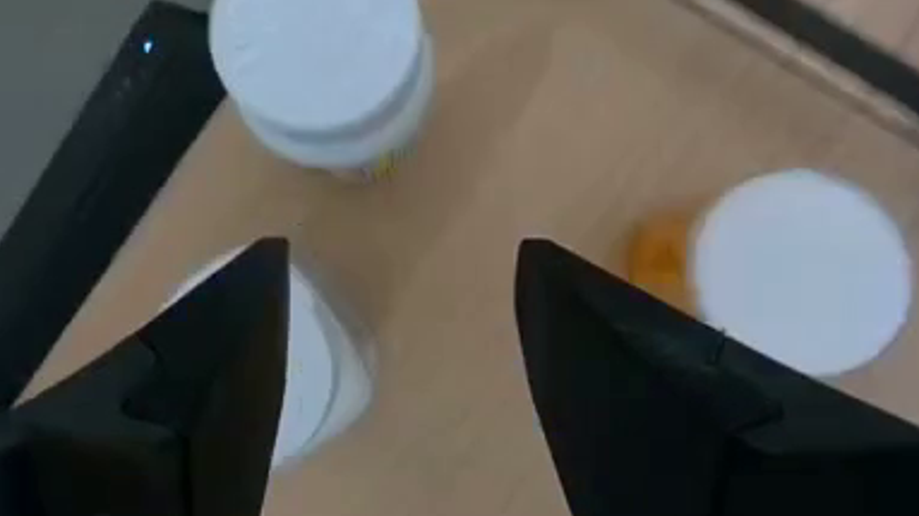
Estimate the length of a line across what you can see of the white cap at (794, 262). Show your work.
Actual span ~ 4.5 cm
Endpoints: (704, 217), (903, 317)
Span in the image = sqrt((903 - 704)**2 + (317 - 217)**2) = 223 px
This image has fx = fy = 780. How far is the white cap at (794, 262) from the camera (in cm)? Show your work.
Distance from the camera = focal length * actual span / span in the image = 780 * 4.5 / 223 = 15.7 cm
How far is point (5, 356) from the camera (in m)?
0.744
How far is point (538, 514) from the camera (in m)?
0.229
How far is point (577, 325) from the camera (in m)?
0.085
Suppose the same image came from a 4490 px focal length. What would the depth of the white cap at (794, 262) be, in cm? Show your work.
Distance from the camera = focal length * actual span / span in the image = 4490 * 4.5 / 223 = 90.6 cm
